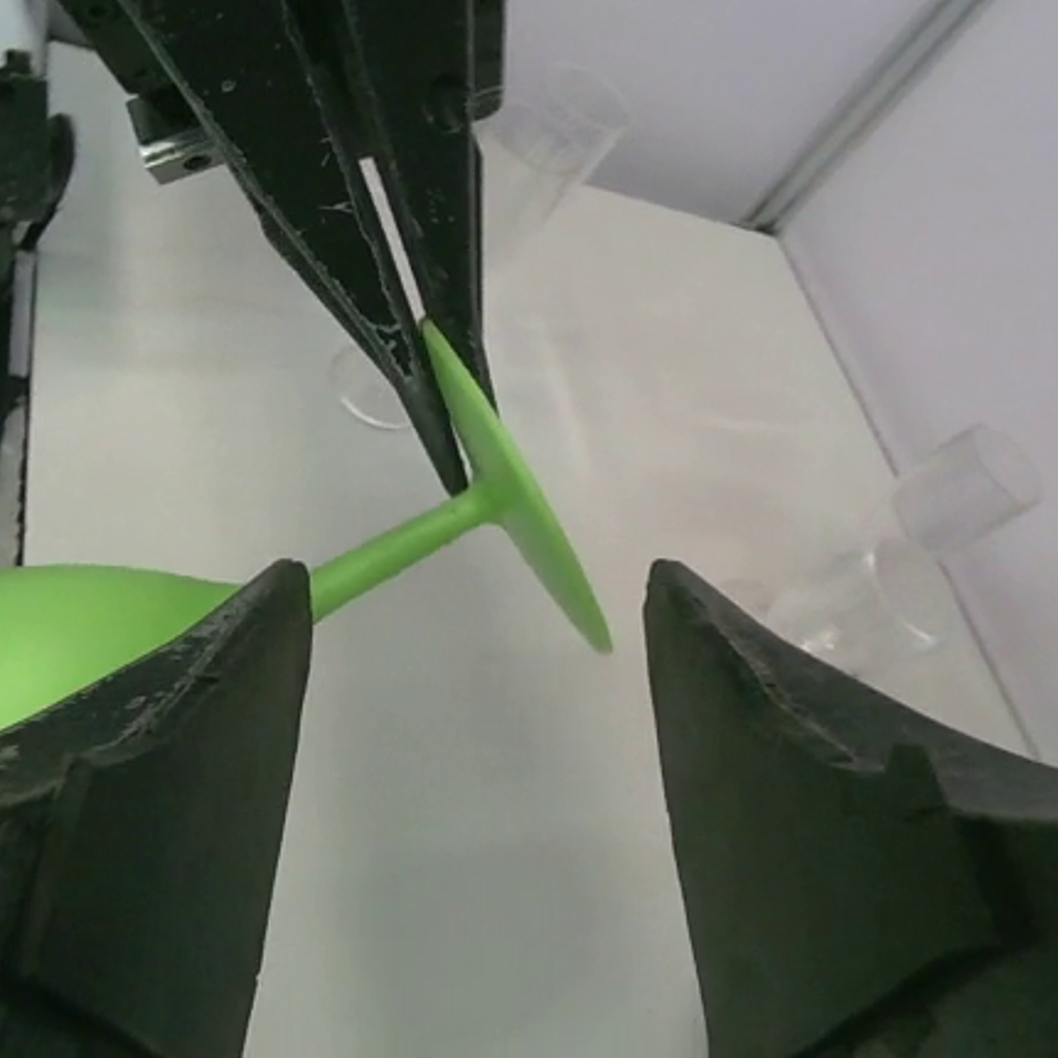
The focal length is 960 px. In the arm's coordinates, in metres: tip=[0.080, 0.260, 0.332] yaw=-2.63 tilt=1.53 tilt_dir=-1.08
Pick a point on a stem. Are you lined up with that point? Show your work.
Stem: pixel (357, 572)
Spot straight below the gripper: (125, 937)
Gap right in the image ≈ -0.007 m (measured in the arm's xy plane; from this camera angle, the point appears right of the landing spot)
Gap up in the image ≈ 0.019 m
Image right, in the arm's axes = (cos(yaw), sin(yaw)) = (cos(-2.63), sin(-2.63)) = (-0.872, -0.490)
Image up, in the arm's axes = (-sin(yaw), cos(yaw)) = (0.490, -0.872)
Move = gap right · image right + gap up · image up = -0.007 · (-0.872, -0.490) + 0.019 · (0.490, -0.872) = (0.015, -0.013) m
Target = tip + move = (0.080, 0.260) + (0.015, -0.013) = (0.095, 0.247) m
Length of the move = √(0.015² + (-0.013)²) = 0.01985 m
Lined up (within 0.02 m)? 0.01985 < 0.02, so yes
